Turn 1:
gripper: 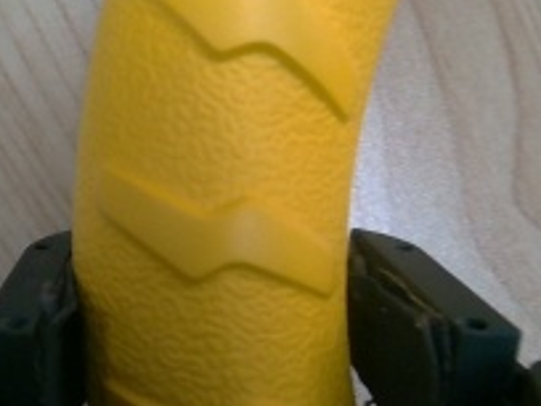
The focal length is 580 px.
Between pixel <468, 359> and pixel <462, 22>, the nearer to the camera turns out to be pixel <468, 359>.
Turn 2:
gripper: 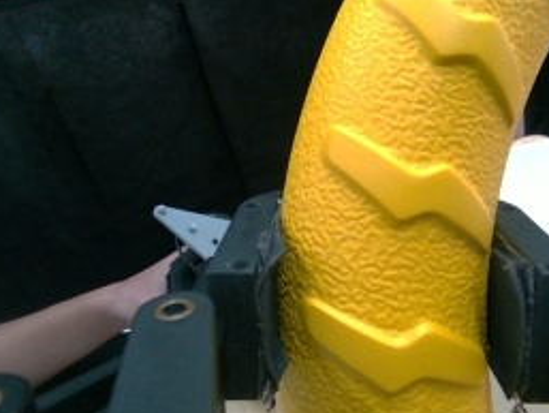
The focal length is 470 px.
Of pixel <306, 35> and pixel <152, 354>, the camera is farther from pixel <306, 35>.
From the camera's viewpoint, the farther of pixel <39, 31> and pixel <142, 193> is pixel <142, 193>.
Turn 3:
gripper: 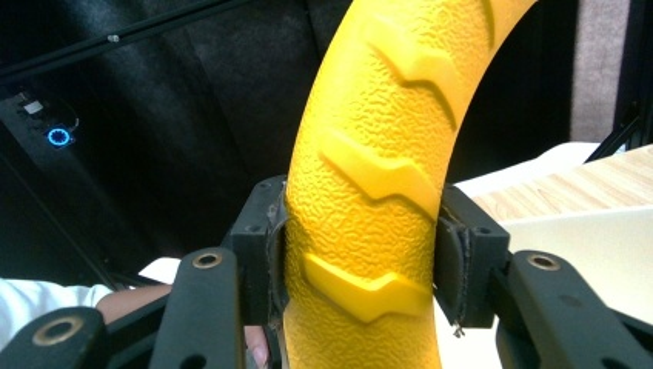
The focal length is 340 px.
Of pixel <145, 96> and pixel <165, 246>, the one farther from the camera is pixel <165, 246>.
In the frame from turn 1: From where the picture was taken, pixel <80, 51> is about 10.3 centimeters away.
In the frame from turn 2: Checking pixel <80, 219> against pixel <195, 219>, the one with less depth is pixel <195, 219>.
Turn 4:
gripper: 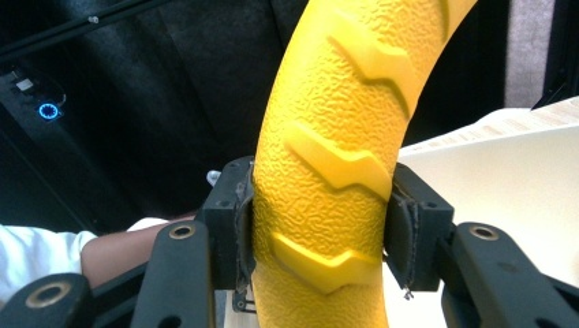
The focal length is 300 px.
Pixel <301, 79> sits 7.3 centimeters from the camera.
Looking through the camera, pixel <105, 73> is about 104.0 centimeters away.
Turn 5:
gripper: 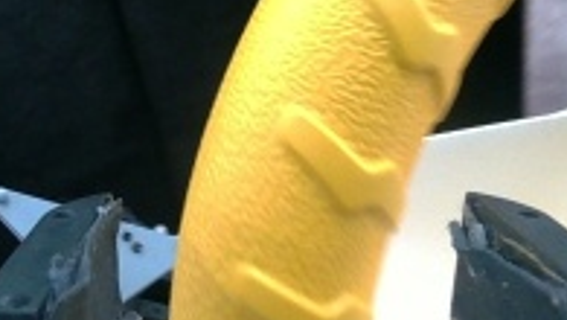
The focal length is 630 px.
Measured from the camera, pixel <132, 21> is 116.1 centimeters away.
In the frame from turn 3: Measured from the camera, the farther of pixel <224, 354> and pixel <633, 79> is pixel <633, 79>.
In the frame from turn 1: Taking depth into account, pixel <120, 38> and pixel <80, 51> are 4.3 centimeters apart.
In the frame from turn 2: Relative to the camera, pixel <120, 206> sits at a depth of 130.5 centimeters.
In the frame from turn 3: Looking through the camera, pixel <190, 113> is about 108.3 centimeters away.
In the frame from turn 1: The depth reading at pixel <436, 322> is 7.3 centimeters.
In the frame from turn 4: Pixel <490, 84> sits 127.2 centimeters from the camera.
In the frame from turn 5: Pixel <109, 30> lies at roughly 115.4 centimeters from the camera.
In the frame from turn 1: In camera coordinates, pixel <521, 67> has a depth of 12.0 centimeters.
